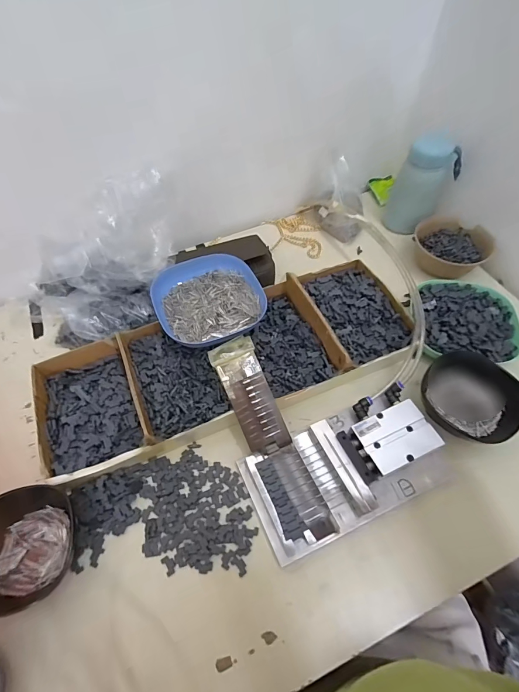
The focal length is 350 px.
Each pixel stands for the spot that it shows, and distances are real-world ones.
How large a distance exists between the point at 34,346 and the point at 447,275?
25.49 inches

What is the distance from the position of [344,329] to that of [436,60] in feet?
1.441

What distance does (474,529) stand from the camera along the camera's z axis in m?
0.378

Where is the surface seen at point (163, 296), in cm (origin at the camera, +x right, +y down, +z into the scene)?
(-13.3, -6.7, 47.9)

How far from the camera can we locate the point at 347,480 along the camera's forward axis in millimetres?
381

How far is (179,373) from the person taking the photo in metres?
0.449

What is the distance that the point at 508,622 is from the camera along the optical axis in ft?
2.303

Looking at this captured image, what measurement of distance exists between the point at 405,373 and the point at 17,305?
0.583 m

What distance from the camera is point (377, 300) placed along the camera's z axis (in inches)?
20.12

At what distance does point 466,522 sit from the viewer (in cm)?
38.2

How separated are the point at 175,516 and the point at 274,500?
0.111 meters

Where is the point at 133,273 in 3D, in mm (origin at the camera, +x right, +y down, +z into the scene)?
(-186, -106, 512)

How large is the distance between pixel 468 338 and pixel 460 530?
24.3 centimetres

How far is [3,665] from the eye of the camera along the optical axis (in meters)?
0.334

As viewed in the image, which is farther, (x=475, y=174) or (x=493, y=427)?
(x=475, y=174)

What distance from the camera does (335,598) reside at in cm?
34.9

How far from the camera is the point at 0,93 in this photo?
0.521 metres

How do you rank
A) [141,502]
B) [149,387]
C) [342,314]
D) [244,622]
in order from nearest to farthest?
[244,622] → [141,502] → [149,387] → [342,314]

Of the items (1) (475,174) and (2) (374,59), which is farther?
(2) (374,59)

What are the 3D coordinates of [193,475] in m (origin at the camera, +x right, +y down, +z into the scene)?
(-0.079, 0.153, 0.406)

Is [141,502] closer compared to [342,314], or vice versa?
[141,502]

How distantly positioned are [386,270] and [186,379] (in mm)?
371

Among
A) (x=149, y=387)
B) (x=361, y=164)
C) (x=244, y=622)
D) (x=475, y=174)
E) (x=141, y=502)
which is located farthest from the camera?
(x=361, y=164)
